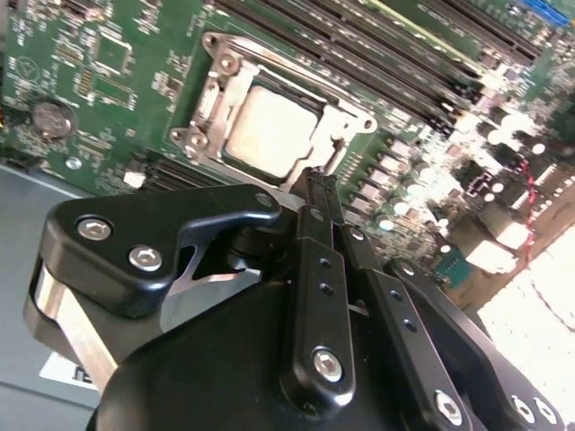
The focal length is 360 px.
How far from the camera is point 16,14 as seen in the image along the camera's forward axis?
0.176 metres

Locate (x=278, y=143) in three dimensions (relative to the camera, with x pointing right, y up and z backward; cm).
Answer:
(-0.4, 3.9, -19.8)

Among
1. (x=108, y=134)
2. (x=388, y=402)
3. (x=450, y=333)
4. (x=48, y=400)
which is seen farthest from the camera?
(x=108, y=134)

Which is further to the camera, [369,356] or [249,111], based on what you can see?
[249,111]

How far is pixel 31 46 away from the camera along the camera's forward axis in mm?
183

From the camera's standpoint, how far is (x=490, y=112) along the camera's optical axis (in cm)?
19.4

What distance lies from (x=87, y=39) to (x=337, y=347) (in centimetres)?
19.7

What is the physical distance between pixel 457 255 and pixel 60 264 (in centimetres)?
23.7

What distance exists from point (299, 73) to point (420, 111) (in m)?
0.069

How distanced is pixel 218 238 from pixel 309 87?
11.4 cm

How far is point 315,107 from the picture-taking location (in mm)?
191

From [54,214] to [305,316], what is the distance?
55mm

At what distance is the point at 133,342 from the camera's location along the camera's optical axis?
6.7 cm

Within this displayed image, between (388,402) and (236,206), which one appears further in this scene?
(236,206)

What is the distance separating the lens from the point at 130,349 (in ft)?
0.215

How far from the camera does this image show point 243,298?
0.080m

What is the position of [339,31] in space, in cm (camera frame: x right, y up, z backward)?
(2.6, 8.9, -17.3)

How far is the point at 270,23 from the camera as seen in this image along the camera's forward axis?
17.2cm

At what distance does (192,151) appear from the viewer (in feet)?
0.681

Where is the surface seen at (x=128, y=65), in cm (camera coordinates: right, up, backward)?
(-8.4, 7.9, -18.7)

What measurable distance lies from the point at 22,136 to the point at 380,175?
8.40 inches

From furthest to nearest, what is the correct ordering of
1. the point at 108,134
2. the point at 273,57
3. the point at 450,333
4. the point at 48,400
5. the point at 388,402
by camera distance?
the point at 108,134, the point at 273,57, the point at 48,400, the point at 450,333, the point at 388,402
